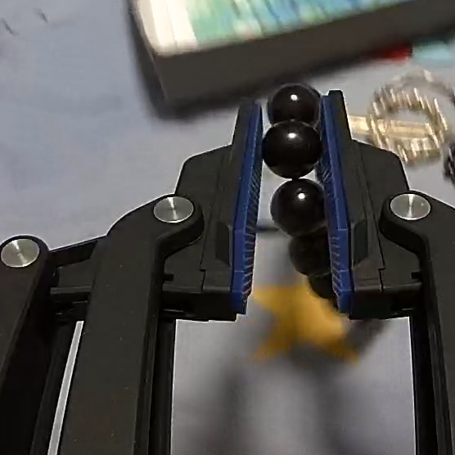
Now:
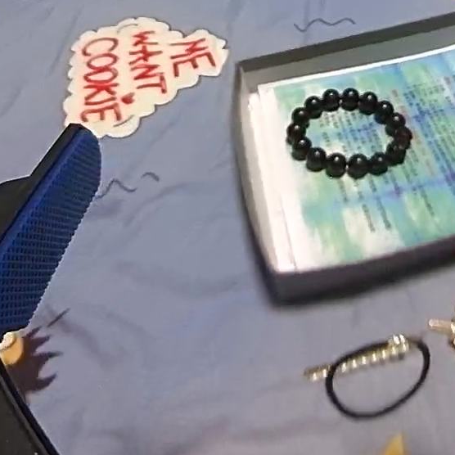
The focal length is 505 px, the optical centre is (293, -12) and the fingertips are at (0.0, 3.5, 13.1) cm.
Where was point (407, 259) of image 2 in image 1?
[305, 46]
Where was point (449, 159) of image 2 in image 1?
out of view
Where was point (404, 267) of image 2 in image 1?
[305, 66]
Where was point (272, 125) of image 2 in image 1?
out of view
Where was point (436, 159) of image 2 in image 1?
out of view
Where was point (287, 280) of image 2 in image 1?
[169, 68]
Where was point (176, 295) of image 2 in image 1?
[55, 112]
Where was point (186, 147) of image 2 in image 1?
out of view
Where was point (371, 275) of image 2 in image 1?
[267, 75]
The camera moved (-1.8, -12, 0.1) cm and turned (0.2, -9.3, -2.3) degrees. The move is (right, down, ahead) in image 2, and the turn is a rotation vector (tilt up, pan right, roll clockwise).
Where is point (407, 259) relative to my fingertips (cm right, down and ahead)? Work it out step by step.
Same point in image 1: (305, 46)
Lens distortion: too large to triangulate
Depth ~ 24.7 cm
Right of the camera ~ 6.4 cm
Down from the camera ~ 15.1 cm
From the fingertips = (right, down, depth) - fingertips = (6.4, 15.1, 24.7) - (0.0, 3.5, 13.1) = (6.4, 11.6, 11.6) cm
If I closed now, would that point be between the fingertips? no
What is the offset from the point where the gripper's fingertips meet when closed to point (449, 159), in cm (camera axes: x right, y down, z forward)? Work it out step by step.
Same point in image 1: out of view, so can't triangulate
Depth ~ 32.8 cm
Right of the camera ~ 11.0 cm
Down from the camera ~ 12.0 cm
From the fingertips = (right, down, depth) - fingertips = (11.0, 12.0, 32.8) - (0.0, 3.5, 13.1) = (11.0, 8.5, 19.7) cm
If I closed now, would that point be between the fingertips? no
